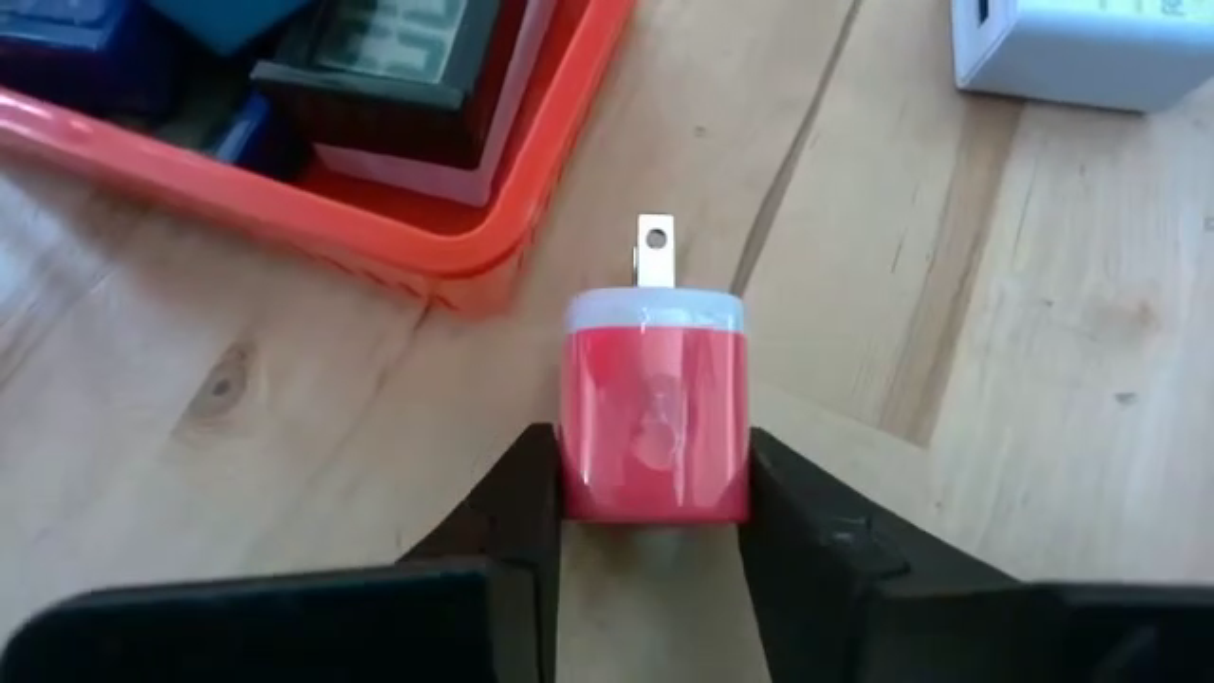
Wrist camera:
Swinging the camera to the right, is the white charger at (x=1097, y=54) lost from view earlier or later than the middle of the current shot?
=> later
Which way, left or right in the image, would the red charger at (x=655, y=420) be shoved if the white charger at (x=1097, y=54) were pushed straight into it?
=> left
